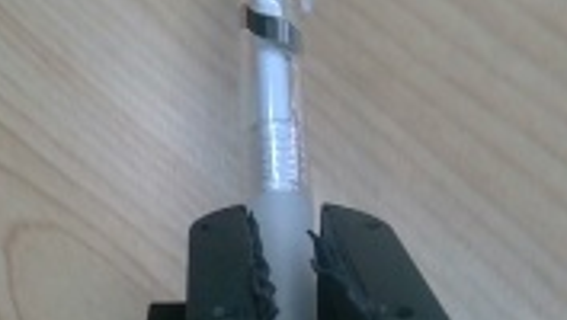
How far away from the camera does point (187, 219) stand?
0.143 meters

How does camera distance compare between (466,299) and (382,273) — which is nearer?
(382,273)

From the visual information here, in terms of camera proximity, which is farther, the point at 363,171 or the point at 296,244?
the point at 363,171

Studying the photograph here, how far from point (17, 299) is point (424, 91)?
98mm

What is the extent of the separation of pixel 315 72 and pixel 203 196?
40 mm

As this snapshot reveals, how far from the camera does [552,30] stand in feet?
0.558

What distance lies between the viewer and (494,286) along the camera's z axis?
0.138 metres

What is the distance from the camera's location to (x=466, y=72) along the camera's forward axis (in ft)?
0.536

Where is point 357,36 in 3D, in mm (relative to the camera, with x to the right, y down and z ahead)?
(17, -28, 168)

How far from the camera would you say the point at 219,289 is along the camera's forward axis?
3.10 inches

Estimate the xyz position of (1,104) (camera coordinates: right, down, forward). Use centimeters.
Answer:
(-6.4, -1.3, 15.5)

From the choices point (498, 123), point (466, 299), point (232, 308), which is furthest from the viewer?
point (498, 123)

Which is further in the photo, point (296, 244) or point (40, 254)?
point (40, 254)

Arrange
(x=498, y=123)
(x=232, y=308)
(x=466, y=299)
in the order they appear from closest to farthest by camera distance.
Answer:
(x=232, y=308) → (x=466, y=299) → (x=498, y=123)

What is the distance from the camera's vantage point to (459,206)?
0.146 m

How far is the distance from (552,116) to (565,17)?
2.9cm

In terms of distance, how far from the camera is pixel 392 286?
0.080 metres

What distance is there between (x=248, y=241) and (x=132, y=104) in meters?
0.078

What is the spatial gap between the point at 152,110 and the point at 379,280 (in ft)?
0.291

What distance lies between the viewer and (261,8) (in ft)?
0.377

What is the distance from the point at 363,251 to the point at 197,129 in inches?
2.92

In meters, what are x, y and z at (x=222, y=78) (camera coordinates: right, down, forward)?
(-0.014, -0.018, 0.161)

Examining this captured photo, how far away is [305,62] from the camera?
163mm
